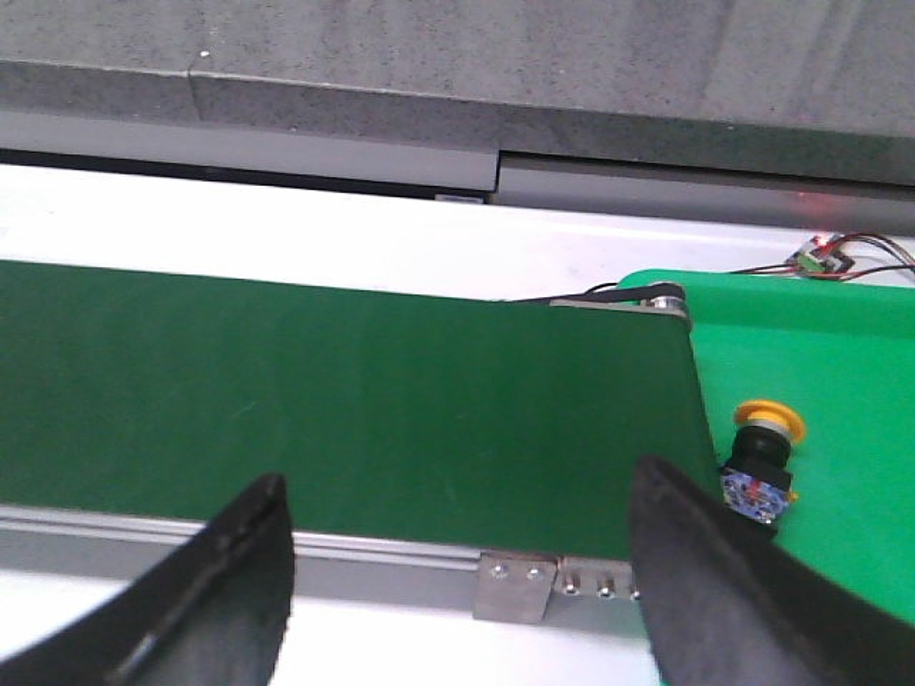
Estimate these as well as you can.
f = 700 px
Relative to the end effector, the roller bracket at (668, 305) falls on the right.
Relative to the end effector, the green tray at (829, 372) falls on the right.
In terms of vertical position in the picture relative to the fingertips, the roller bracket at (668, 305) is further up.
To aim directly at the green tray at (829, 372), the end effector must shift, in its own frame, down.
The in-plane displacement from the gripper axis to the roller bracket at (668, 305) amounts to 4.6 inches to the right and 2.3 inches down.
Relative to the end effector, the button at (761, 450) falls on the right.
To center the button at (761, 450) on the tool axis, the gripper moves 6.3 inches to the right and 4.9 inches down.
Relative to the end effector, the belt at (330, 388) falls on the left.
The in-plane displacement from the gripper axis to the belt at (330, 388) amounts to 2.6 inches to the left and 3.2 inches down.
